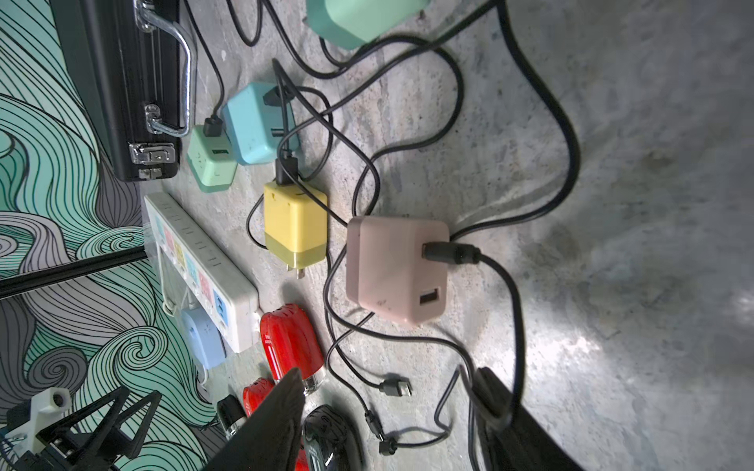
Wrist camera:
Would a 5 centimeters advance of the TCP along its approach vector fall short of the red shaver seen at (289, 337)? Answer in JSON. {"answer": true}
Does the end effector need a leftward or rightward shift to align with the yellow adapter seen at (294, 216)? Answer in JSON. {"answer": "left"}
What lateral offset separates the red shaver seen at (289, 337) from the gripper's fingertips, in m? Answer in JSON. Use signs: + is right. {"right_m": -0.077}
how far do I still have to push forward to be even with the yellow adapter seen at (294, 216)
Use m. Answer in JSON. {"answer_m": 0.085}
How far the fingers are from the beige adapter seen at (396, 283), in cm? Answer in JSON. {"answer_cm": 3.4}
